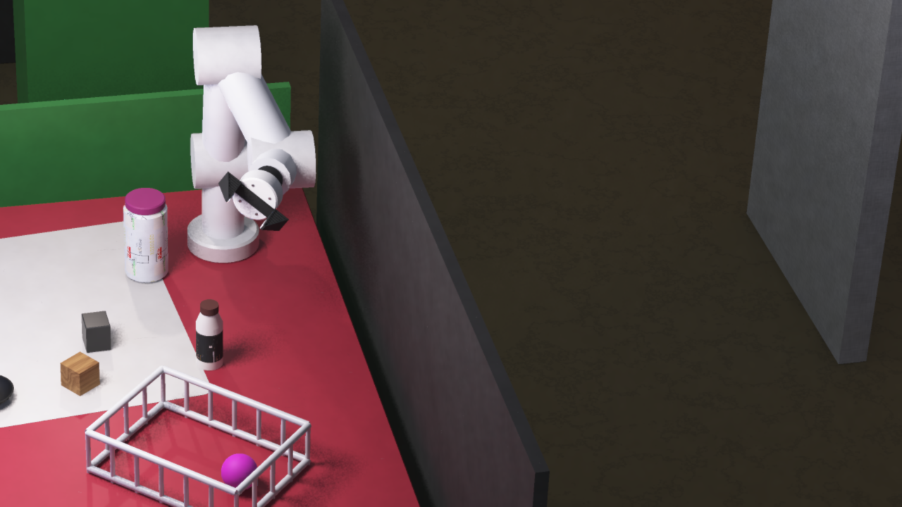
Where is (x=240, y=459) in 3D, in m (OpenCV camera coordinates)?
(-0.321, 0.314, 4.227)

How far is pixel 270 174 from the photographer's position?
14.601ft

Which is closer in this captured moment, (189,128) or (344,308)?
(344,308)

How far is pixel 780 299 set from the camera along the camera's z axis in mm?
6257

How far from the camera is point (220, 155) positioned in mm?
4673

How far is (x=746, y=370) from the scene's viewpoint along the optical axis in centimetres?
601.9

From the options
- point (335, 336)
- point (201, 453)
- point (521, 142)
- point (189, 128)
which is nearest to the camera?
point (201, 453)

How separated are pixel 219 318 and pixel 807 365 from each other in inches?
76.81

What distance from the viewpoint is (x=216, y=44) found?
14.779 ft

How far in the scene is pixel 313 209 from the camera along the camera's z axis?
6.487 metres

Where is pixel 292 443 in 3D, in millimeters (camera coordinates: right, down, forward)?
(-243, 291, 4232)

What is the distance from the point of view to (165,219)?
4.668m

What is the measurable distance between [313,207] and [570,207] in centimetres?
60.7

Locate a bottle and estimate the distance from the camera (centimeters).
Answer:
[209,336], 447.6 centimeters

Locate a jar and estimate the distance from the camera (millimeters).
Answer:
(145,235), 4657 millimeters

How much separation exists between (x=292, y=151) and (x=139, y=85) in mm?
1567

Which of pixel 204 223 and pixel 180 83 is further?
pixel 180 83

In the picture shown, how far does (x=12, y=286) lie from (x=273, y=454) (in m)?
0.726

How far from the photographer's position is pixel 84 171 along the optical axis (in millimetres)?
5073
